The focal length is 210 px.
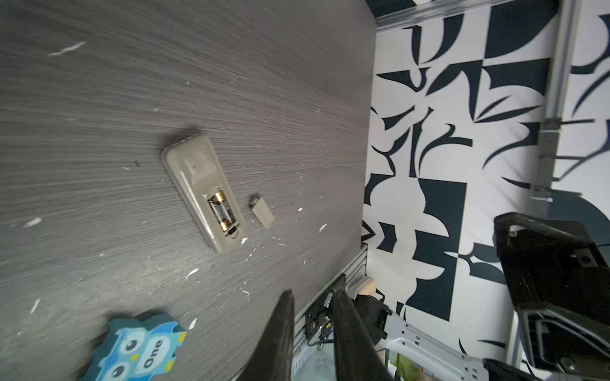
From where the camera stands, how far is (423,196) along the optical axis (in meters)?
0.701

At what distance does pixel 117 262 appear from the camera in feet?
0.621

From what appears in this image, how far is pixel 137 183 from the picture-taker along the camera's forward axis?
196 millimetres

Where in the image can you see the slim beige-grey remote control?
(205, 194)

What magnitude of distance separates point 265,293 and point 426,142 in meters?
0.626

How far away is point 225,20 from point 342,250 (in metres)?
0.559

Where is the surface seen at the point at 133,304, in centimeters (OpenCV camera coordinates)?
(-17.1, 10.9, 20.3)

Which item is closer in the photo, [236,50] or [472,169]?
[236,50]

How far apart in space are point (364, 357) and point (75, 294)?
0.234 metres

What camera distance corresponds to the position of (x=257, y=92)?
0.990 ft

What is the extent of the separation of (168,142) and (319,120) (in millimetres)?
293

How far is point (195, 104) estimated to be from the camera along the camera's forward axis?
232 mm

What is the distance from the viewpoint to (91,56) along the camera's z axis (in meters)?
0.163

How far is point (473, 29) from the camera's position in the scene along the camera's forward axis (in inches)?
23.68

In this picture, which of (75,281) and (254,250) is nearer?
(75,281)

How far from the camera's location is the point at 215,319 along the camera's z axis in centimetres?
28.3

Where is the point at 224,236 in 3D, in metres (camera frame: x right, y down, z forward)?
(-0.106, 0.062, 0.257)

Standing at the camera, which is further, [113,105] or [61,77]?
[113,105]
